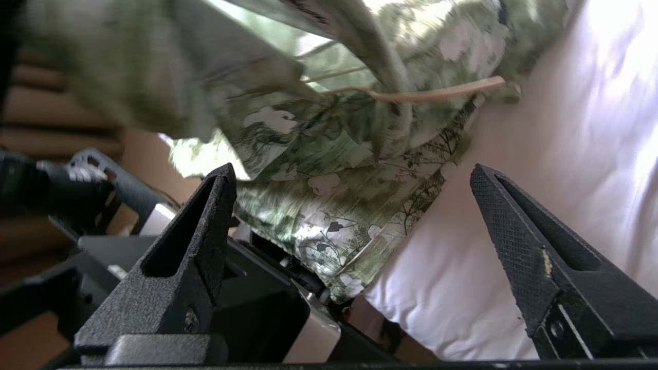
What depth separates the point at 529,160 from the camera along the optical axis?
1.230 feet

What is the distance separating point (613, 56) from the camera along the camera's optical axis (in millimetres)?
335

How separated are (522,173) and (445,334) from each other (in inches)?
8.82

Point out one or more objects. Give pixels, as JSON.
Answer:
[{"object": "shirt", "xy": [329, 169]}]

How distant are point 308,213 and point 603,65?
388mm

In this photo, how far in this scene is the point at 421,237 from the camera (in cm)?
42.5

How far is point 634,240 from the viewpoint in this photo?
0.341m

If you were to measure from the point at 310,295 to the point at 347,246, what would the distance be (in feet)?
0.384

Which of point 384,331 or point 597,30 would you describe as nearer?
point 597,30

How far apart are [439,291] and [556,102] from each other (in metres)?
0.260

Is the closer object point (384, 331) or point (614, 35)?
point (614, 35)

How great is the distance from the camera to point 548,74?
36.1 cm

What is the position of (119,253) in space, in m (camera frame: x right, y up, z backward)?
(-0.209, -0.066, -0.322)

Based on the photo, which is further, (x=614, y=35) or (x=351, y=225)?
(x=351, y=225)

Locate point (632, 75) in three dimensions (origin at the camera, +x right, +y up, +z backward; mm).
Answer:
(306, 113, -331)

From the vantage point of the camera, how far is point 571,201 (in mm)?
363

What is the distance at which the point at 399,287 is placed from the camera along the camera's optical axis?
1.462 feet

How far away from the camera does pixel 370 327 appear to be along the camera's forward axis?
50.6 centimetres
